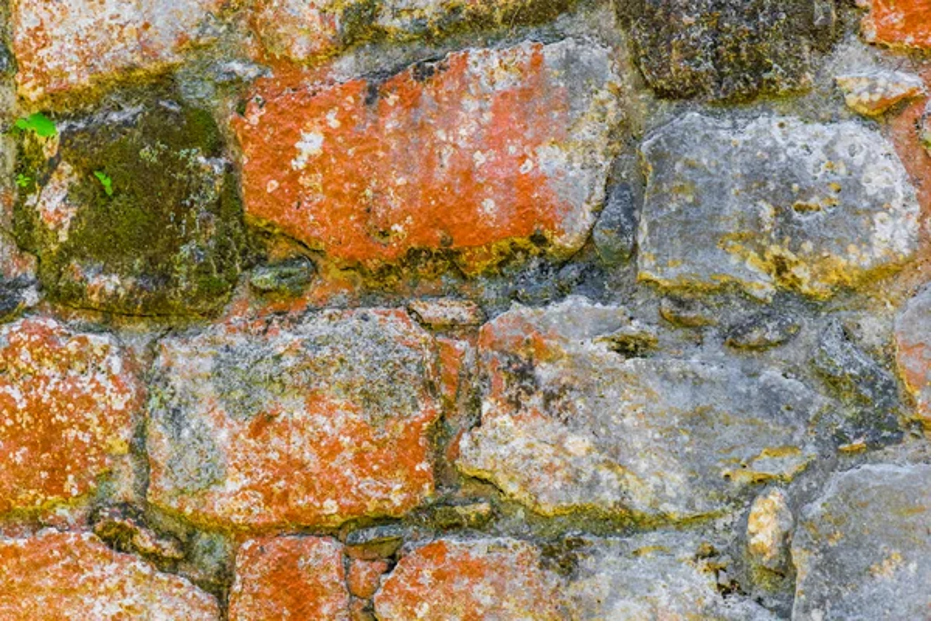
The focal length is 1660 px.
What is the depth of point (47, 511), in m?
1.815
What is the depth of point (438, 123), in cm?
174.4
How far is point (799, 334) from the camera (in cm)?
164.0
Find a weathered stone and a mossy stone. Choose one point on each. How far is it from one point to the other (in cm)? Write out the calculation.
Weathered stone: pixel (436, 156), depth ~ 174.2 cm
Mossy stone: pixel (138, 213), depth ~ 181.7 cm
Gap in the image plane ~ 33.2 cm
Depth gap = 181.7 - 174.2 = 7.5 cm
Distance = sqrt(gap in the image plane**2 + depth gap**2) = sqrt(33.2**2 + 7.5**2) = 34.0 cm
